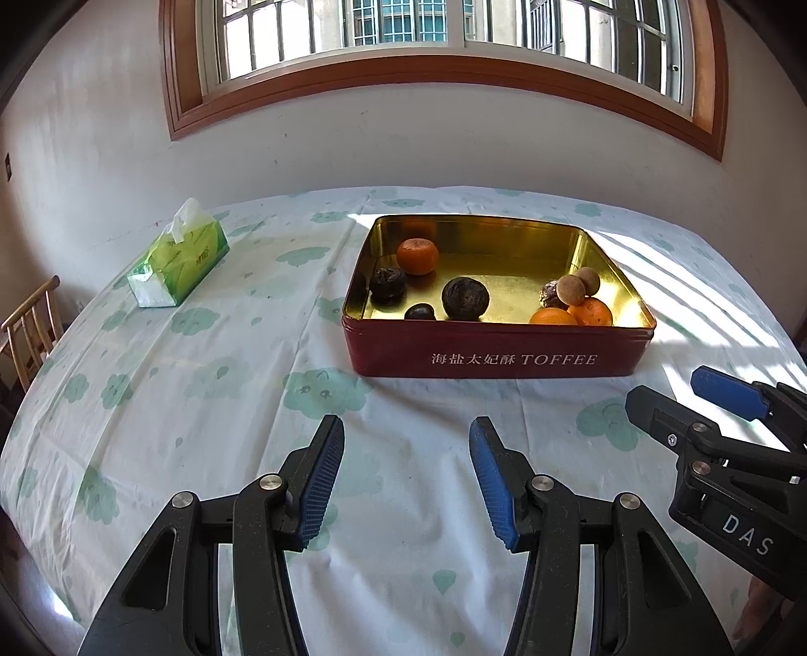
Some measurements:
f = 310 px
> If this image were shown on a transparent display and viewed from its back, is the orange at [417, 256] to the left or right of the green tissue pack? Answer in JSON.
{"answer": "left"}
> Which direction, left or right from the camera's perspective, does the orange at [417, 256] travel if someone pushes it directly toward the green tissue pack? Answer in JSON.
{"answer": "left"}
